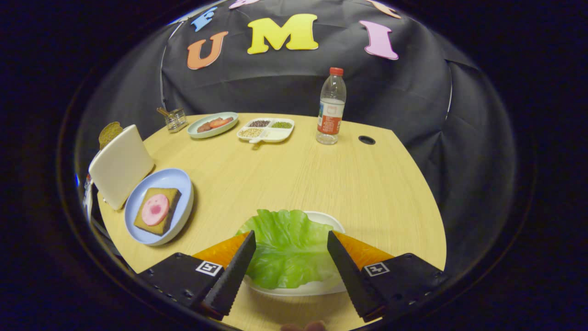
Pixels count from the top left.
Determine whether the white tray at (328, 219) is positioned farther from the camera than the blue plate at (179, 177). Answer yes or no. no
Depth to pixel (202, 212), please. It's 20.5 cm away.
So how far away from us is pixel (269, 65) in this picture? Its depth is about 52.6 cm.
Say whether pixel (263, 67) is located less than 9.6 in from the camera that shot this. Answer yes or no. no
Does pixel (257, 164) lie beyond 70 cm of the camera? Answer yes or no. no
